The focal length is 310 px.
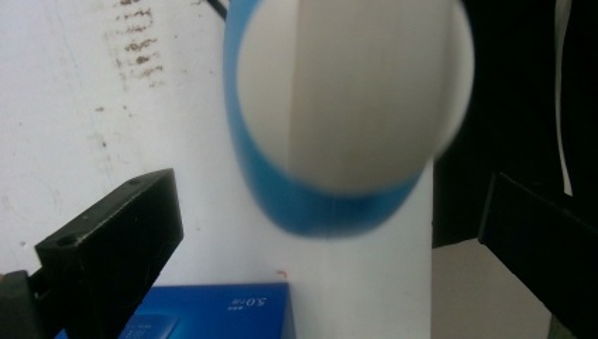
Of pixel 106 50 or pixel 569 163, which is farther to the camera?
pixel 569 163

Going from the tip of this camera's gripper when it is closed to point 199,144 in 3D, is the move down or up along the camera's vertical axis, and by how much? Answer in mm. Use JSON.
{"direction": "up", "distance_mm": 30}

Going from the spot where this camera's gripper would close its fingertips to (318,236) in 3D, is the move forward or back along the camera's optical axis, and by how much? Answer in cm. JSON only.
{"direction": "forward", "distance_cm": 17.9}

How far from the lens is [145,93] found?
0.264 m

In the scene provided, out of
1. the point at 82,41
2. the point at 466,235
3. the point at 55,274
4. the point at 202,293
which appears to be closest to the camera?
the point at 55,274

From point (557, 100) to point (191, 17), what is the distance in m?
0.362

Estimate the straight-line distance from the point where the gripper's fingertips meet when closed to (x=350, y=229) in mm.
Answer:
187

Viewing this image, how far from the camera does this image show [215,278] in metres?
0.312

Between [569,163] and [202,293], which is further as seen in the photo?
[569,163]

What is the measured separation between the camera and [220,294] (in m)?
0.297

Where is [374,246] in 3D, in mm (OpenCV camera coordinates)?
(72, 73, 293)

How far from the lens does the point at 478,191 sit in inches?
14.72

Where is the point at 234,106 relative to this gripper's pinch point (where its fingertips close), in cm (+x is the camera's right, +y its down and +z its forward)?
(-6.5, -6.2, 14.9)

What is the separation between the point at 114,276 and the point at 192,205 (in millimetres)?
233

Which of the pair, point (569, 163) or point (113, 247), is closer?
point (113, 247)

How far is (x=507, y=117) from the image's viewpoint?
0.348 m

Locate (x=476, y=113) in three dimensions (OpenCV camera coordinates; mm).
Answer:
(213, -68, 367)

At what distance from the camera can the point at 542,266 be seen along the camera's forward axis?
0.073 metres

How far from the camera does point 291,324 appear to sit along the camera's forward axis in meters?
0.301

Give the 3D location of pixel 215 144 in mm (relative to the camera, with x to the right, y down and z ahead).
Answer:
(-75, -22, 273)

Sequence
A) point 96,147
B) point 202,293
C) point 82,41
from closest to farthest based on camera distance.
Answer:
point 82,41, point 96,147, point 202,293

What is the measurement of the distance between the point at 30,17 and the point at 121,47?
0.253 ft

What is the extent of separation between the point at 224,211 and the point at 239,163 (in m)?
0.050

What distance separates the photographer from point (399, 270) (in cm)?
29.8

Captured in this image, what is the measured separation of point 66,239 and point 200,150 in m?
0.223

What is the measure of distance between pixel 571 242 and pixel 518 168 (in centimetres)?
34.6

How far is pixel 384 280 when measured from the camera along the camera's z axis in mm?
302
